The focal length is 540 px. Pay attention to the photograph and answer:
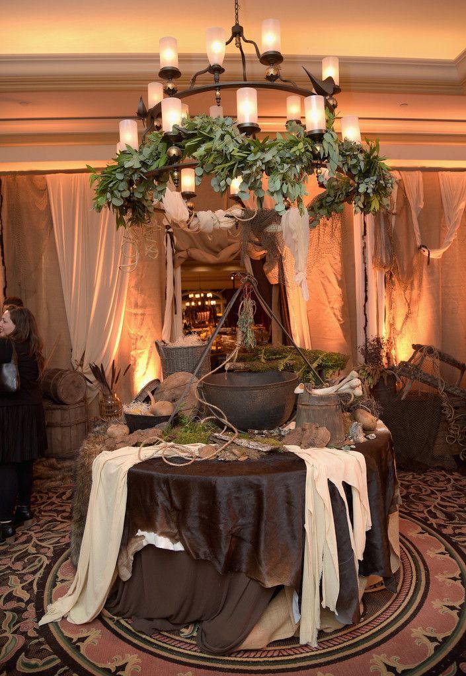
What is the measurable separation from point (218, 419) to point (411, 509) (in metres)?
2.23

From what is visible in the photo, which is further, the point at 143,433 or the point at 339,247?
the point at 339,247

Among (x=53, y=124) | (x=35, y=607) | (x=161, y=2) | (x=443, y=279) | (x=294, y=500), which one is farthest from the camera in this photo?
(x=443, y=279)

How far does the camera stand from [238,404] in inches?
131

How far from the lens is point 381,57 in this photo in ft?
17.9

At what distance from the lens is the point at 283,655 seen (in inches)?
105

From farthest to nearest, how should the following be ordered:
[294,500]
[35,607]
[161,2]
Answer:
[161,2] → [35,607] → [294,500]

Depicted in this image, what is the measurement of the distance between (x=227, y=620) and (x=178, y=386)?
5.41ft

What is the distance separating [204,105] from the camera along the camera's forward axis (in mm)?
5816

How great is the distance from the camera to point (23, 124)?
20.9 ft

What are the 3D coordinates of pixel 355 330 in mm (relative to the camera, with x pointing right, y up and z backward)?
(1660, 103, -7340)

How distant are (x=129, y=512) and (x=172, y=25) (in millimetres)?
4345

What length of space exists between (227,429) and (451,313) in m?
5.13

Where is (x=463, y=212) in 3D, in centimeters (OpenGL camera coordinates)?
(318, 173, -746)

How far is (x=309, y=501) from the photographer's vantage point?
2.70 meters

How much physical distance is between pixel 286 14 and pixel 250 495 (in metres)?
4.28

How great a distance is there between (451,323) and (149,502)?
232 inches

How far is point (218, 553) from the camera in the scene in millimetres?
2711

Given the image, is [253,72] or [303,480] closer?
[303,480]

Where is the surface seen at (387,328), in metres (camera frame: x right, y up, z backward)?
(2.08, 0.13, -7.29)

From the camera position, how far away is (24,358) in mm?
4391

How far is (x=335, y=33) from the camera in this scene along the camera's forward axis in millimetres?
5234

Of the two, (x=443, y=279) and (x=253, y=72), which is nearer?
(x=253, y=72)
